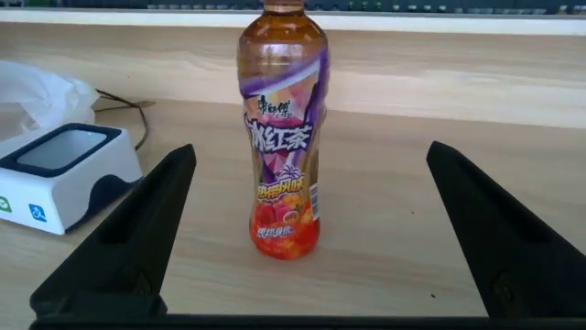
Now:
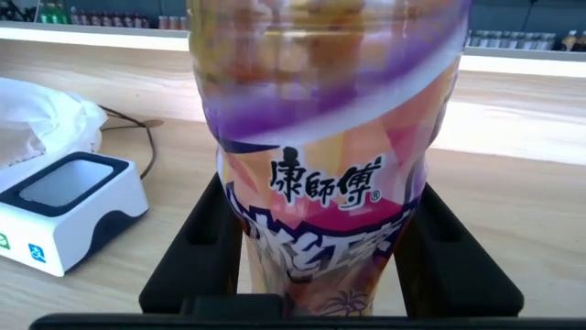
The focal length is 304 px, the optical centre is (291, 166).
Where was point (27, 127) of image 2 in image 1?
[20, 109]
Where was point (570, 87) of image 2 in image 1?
[548, 51]
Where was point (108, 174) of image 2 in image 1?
[102, 140]
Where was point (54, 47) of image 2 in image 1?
[43, 31]
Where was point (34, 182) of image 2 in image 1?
[30, 150]
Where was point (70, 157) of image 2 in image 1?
[63, 127]
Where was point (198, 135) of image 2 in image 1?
[188, 112]
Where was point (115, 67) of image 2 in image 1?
[105, 49]
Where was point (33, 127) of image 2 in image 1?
[26, 108]
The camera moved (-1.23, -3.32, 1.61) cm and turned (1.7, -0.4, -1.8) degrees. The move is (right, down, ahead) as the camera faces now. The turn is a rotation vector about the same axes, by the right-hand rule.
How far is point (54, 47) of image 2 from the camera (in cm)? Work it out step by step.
Match in image 1: (43, 31)
Lens distortion: small
With the camera's turn undone = (43, 31) rotated by (-1.7, 0.4, 1.8) degrees = (54, 35)
Disparity in y = 35 - 47 = -12 px
Pixels from centre = 35 - 166 = -131 px
Depth = (focal length × move down - pixels from centre × move ahead) / disparity = (304 × (-3.32) - (-131) × 1.61) / (-12) = (-1009.28 - (-210.91)) / (-12) = -798.37 / (-12) = 66.5 cm
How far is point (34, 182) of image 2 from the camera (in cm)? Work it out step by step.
Match in image 1: (30, 150)
Lens distortion: small
With the camera's turn undone = (30, 150) rotated by (-1.7, 0.4, 1.8) degrees = (35, 151)
Disparity in y = 151 - 182 = -31 px
Pixels from centre = 151 - 166 = -15 px
Depth = (focal length × move down - pixels from centre × move ahead) / disparity = (304 × (-3.32) - (-15) × 1.61) / (-31) = (-1009.28 - (-24.15)) / (-31) = -985.13 / (-31) = 31.8 cm
